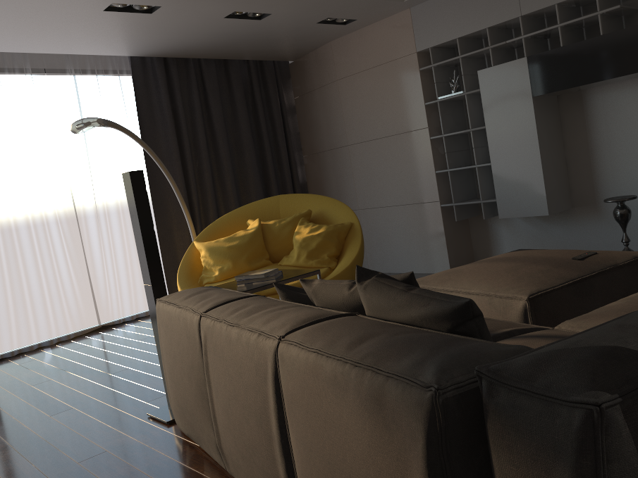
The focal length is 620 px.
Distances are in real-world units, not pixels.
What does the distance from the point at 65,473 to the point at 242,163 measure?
14.9 feet

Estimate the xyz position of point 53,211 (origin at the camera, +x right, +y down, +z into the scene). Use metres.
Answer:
(-2.40, -0.25, 5.87)

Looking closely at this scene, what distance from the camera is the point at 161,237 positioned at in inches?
244

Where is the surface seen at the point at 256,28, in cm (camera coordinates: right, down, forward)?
(-55, -188, 557)

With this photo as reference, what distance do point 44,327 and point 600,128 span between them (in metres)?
5.09

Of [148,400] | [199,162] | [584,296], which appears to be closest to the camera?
[584,296]

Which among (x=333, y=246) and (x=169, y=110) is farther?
(x=169, y=110)

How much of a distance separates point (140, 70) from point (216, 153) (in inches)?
44.0

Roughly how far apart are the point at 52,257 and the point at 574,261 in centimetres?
461

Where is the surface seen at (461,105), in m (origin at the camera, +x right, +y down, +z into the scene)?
(1.34, -1.26, 5.73)

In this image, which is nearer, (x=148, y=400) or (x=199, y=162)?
(x=148, y=400)

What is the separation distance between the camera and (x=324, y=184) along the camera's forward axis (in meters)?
7.21

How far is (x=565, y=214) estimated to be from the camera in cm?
517

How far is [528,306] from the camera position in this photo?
282 centimetres

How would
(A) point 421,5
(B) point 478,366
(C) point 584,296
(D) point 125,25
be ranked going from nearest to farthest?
1. (B) point 478,366
2. (C) point 584,296
3. (D) point 125,25
4. (A) point 421,5

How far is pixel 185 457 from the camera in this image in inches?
107

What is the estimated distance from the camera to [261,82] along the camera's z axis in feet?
23.6

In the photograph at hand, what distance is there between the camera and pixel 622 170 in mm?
4703

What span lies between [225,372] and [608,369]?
1.41 metres

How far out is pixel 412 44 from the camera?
5.65 meters

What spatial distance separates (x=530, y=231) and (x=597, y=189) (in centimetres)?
76

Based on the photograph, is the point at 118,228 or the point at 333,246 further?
the point at 118,228

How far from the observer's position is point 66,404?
3.89 m
